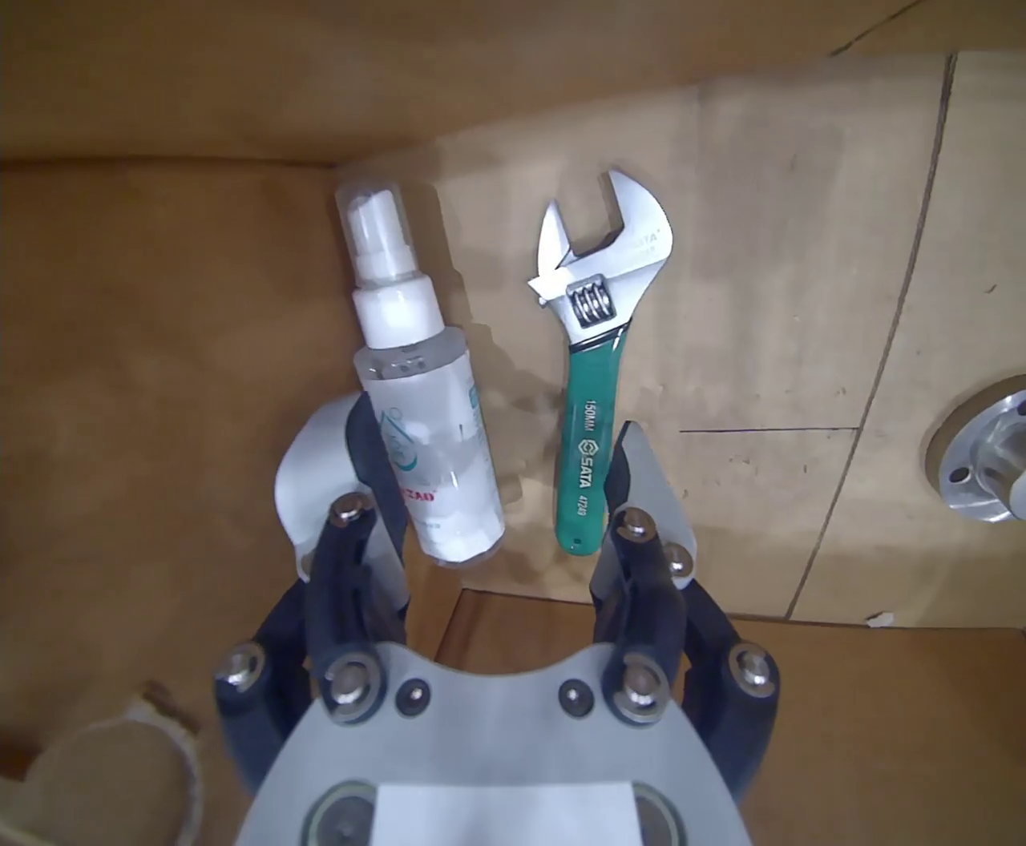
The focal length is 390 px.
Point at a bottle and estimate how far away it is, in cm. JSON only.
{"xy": [414, 362], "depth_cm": 12.9}
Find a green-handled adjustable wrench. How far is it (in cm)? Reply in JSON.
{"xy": [593, 292], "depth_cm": 13.1}
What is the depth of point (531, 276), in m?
0.14
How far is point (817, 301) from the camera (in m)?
0.12
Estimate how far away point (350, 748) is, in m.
0.05
